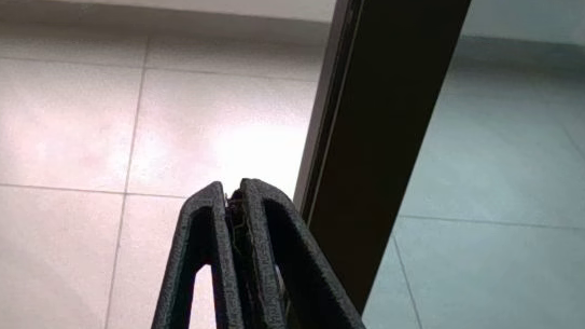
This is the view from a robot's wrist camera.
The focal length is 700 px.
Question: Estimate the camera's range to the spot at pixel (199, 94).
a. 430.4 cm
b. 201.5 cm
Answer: b

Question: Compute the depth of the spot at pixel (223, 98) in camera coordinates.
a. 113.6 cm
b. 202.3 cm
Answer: b

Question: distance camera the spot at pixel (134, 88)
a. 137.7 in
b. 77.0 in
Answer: b

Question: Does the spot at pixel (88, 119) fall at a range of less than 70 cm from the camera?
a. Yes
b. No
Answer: b

